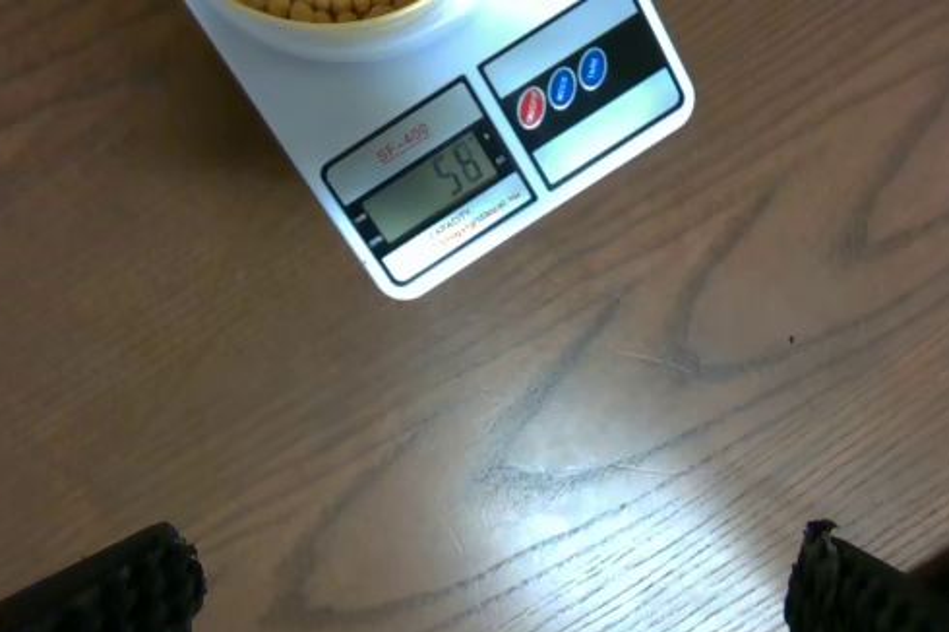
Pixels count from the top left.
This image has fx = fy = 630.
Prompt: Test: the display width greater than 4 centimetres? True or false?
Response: False.

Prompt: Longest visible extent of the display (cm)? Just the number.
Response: 5.0

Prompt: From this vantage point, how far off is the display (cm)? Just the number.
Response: 24.8

